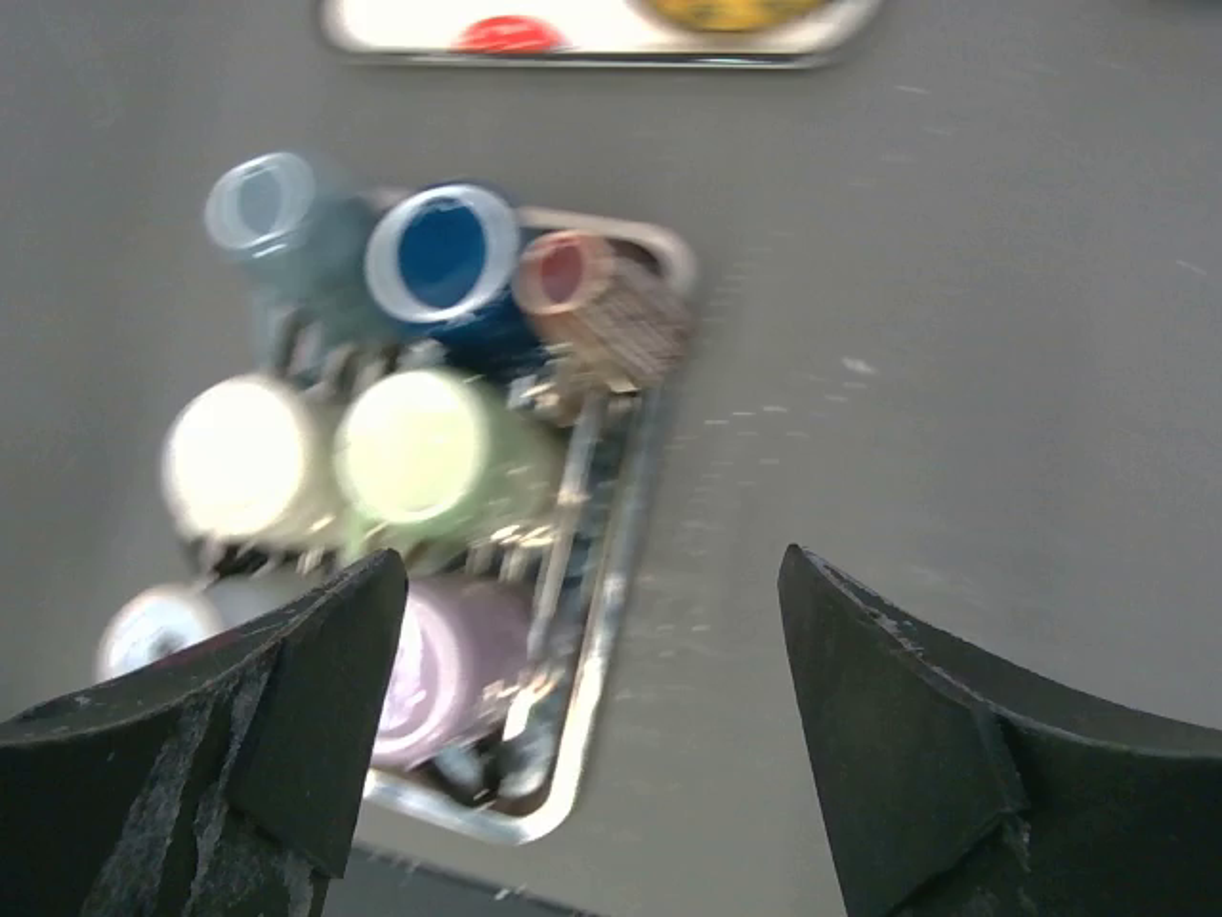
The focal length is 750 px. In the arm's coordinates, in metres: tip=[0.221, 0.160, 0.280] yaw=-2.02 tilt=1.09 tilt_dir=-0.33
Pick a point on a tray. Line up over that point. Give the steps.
Tray: pixel (548, 33)
Where the gripper would land: (704, 601)
Error right in the image ≈ -0.089 m
Error up in the image ≈ 0.353 m
Image right, in the arm's axes = (cos(yaw), sin(yaw)) = (cos(-2.02), sin(-2.02)) = (-0.434, -0.901)
Image up, in the arm's axes = (-sin(yaw), cos(yaw)) = (0.901, -0.434)
Move = error right × image right + error up × image up = -0.089 × (-0.434, -0.901) + 0.353 × (0.901, -0.434) = (0.357, -0.073) m
Target = tip + move = (0.221, 0.160) + (0.357, -0.073) = (0.578, 0.087) m
Length of the move = √(0.357² + (-0.073)²) = 0.364 m
Lined up before moving (within 0.02 m)? 0.364 ≥ 0.02, so no
